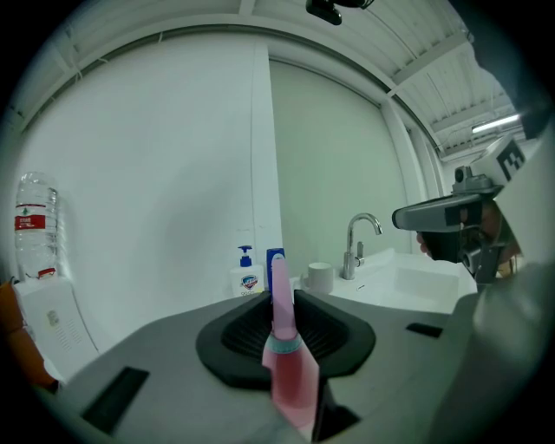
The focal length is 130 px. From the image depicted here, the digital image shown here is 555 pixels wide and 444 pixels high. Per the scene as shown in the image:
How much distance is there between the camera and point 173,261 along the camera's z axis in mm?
343

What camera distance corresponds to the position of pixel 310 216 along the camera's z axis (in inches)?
26.55

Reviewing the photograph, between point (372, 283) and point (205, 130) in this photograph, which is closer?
point (205, 130)

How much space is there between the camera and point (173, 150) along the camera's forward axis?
1.165 feet

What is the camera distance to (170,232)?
1.136 feet

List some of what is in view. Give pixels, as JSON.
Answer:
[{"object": "bottle", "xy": [287, 368]}]

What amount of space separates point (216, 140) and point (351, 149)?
0.93 metres

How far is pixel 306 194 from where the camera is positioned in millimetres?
677

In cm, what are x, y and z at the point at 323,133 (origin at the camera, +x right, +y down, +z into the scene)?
(30.7, -61.5, 76.3)

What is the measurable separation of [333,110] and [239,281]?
132.5cm

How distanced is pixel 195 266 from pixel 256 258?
19.9 cm

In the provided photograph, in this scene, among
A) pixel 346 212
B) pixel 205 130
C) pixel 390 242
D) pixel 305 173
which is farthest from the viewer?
pixel 390 242

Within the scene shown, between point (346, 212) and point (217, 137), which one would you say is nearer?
point (217, 137)

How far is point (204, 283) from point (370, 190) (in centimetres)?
116.2

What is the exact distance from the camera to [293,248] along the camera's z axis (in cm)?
62.8

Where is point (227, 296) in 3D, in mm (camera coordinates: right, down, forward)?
(-169, 240, 387)

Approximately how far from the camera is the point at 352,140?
33.90 inches

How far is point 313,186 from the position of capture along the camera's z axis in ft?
2.28
